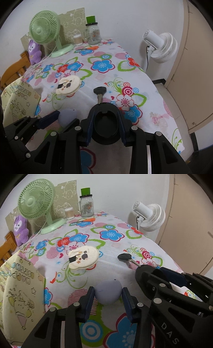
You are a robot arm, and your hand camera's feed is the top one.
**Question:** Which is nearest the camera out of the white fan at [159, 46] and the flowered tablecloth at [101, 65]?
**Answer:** The flowered tablecloth

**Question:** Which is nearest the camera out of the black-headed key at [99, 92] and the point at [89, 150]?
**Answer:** The point at [89, 150]

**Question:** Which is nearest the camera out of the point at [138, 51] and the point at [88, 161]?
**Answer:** The point at [88, 161]

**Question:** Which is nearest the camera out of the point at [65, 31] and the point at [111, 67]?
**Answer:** The point at [111, 67]

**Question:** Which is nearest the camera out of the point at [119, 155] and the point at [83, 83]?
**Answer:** The point at [119, 155]

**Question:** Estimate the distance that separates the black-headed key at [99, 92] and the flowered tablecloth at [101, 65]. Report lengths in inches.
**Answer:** 5 in

